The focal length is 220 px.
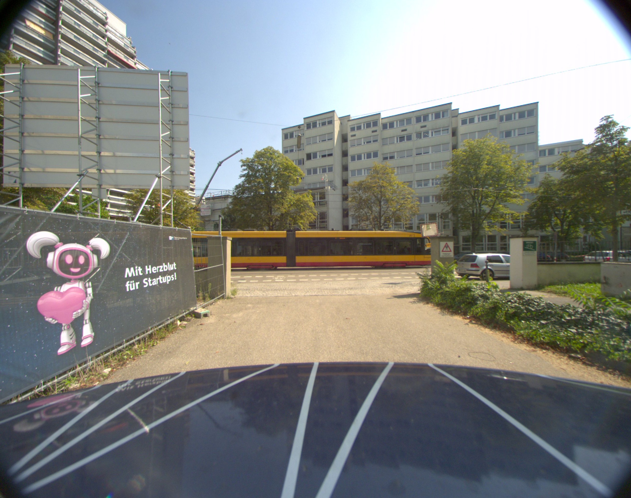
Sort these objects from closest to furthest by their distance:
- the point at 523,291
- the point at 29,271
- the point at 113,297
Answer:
the point at 29,271 < the point at 113,297 < the point at 523,291

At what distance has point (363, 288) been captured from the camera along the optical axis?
9687 millimetres

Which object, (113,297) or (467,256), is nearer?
(113,297)

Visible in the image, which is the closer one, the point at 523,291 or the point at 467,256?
the point at 523,291

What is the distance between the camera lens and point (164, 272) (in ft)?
13.7

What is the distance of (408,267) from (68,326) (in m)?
20.7

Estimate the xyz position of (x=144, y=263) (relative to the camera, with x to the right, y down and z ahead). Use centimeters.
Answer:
(-292, 21, 375)

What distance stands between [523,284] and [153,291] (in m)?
10.6

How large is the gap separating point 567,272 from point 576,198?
9476 mm

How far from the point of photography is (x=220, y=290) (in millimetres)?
6801

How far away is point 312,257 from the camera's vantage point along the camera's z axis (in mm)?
18800

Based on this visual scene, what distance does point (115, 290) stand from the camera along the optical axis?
3191 mm

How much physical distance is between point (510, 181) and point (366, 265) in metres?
22.2

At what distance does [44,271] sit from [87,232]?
2.18 ft

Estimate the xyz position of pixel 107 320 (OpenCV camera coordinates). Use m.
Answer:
(-2.84, 0.94, 3.01)

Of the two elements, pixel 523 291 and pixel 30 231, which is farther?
pixel 523 291

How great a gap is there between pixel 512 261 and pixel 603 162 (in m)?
11.9

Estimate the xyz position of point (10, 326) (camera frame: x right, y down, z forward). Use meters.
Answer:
(-2.86, 0.70, 2.07)

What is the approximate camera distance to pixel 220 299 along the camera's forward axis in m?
6.78

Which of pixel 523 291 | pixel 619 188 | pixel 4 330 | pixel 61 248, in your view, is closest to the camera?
pixel 4 330

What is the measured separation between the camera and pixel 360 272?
1660cm

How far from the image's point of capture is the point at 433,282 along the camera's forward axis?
21.5ft

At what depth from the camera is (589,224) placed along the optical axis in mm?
29833
